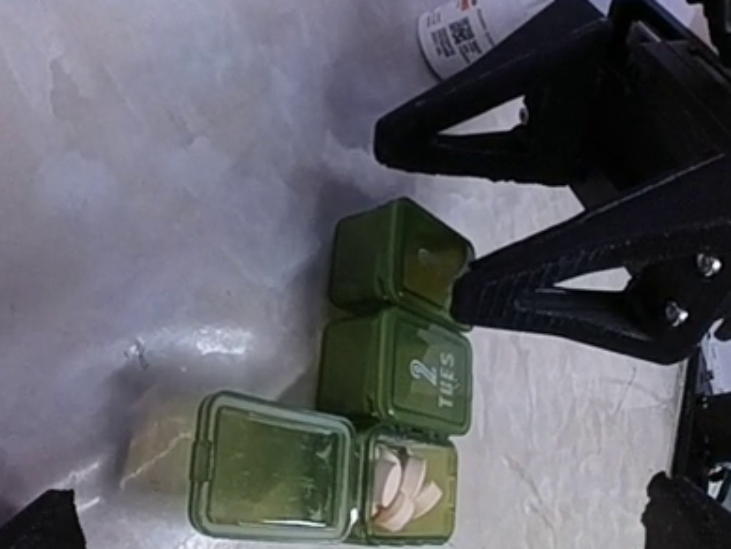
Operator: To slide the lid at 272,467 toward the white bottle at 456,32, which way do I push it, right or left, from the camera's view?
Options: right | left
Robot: right
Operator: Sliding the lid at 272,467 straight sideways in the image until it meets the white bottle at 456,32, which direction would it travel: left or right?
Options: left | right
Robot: right
